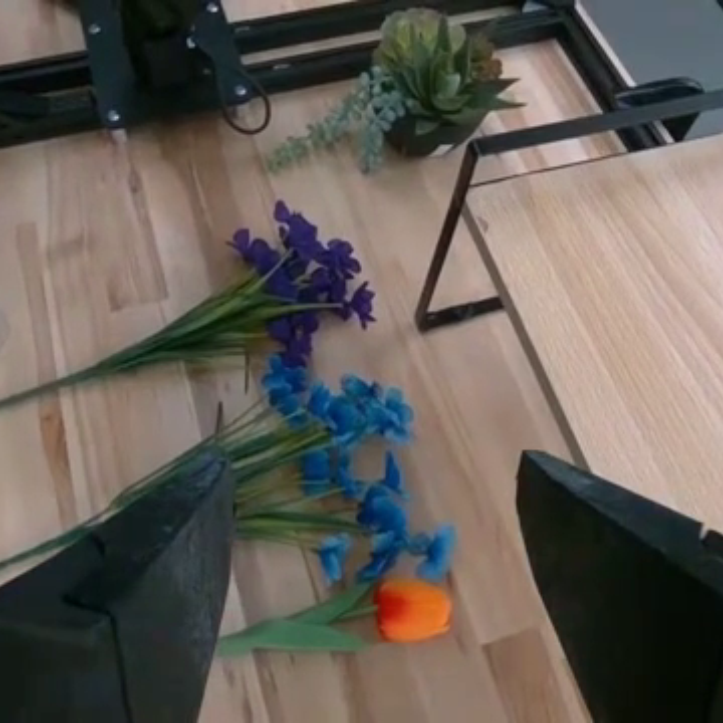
> Vertical misalignment, gripper frame, to the orange flower: how much and which way?
Down by 204 millimetres.
> Where is the orange flower left-right relative to the gripper fingers, and how far?
Right by 39 millimetres.
> Determine the axial distance between the fingertips and the orange flower.
201 millimetres.
